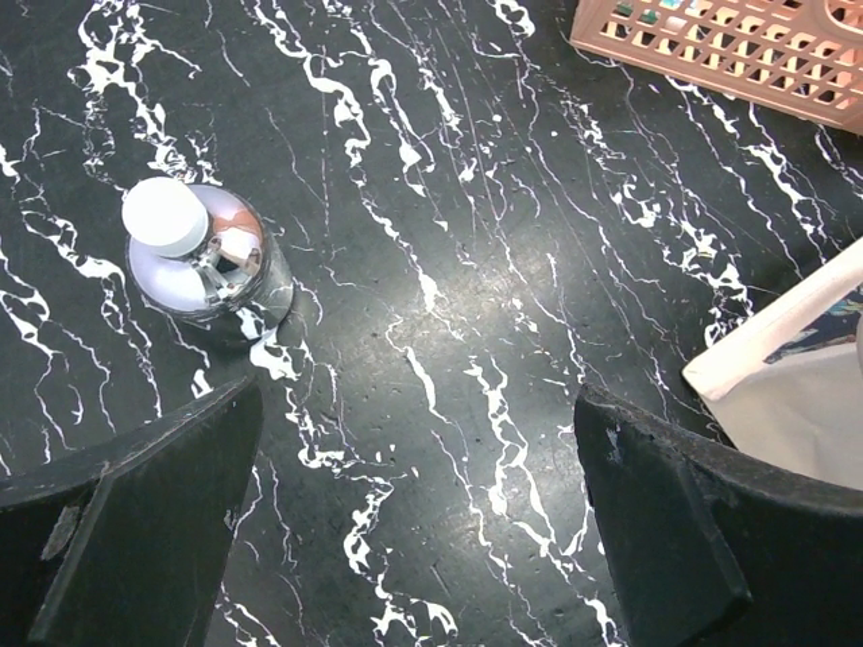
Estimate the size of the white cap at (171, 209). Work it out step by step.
True size ≈ 3.0 cm
Endpoints: (140, 242), (190, 191)
Apparent size = √((190 − 140)² + (242 − 191)²) = 71 px
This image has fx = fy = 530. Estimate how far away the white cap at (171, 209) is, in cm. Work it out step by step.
Depth = focal length × true size / apparent size = 530 × 3.0 / 71 = 22.4 cm
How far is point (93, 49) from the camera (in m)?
0.401
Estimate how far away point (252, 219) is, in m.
0.279
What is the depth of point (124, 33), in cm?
40.6
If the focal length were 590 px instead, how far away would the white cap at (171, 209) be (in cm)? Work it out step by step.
Depth = focal length × true size / apparent size = 590 × 3.0 / 71 = 24.9 cm
